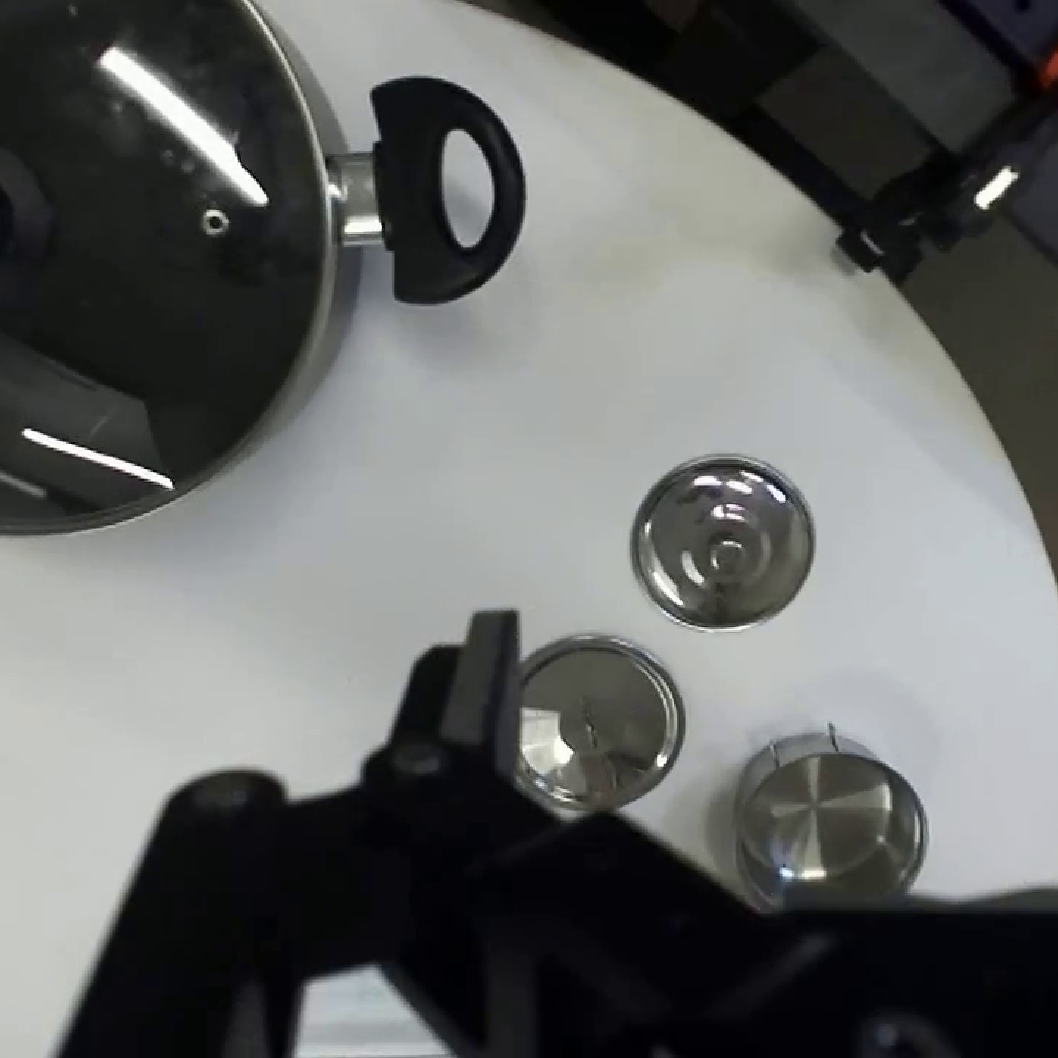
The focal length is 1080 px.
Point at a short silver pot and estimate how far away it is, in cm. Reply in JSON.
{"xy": [830, 823], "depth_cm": 55.2}
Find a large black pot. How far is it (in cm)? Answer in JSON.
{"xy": [5, 266], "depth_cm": 39.6}
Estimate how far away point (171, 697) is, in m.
0.572
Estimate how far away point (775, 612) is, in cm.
56.2
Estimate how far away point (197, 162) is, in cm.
43.9
